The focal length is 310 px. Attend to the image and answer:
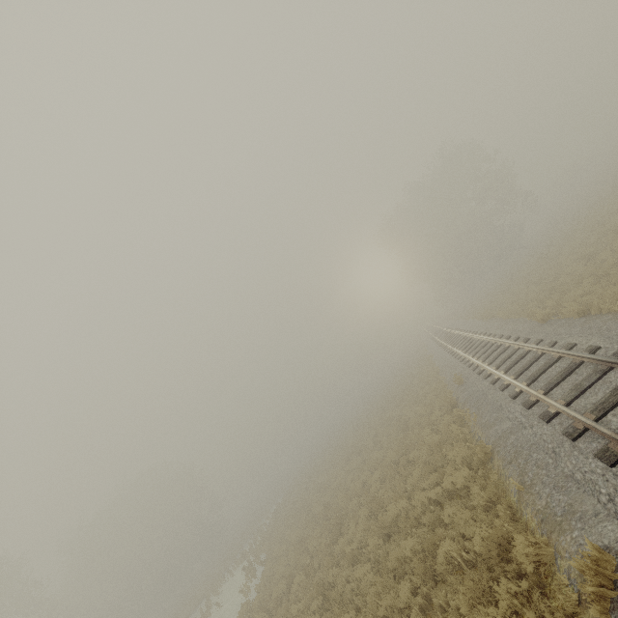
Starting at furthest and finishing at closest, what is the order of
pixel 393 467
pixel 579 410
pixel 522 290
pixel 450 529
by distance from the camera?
pixel 522 290, pixel 393 467, pixel 450 529, pixel 579 410

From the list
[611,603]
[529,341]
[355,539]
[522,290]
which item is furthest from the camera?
[522,290]

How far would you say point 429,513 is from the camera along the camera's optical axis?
891 centimetres

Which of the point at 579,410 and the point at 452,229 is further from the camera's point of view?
the point at 452,229

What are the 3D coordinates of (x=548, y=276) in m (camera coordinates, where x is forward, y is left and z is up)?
(19.97, -15.51, 2.09)

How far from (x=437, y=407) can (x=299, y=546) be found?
10361 mm

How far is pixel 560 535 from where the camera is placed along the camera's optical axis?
526cm

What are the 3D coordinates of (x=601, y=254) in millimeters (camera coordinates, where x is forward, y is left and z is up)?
(14500, -13707, 2560)

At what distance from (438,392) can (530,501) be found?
12720 mm

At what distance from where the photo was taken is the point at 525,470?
714 cm

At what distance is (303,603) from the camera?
1107 cm

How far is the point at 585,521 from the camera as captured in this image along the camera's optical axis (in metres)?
5.01

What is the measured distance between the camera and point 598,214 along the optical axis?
22.4 meters

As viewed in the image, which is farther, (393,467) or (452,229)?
(452,229)

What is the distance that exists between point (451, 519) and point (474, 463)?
7.98ft

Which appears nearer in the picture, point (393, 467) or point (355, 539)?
point (355, 539)
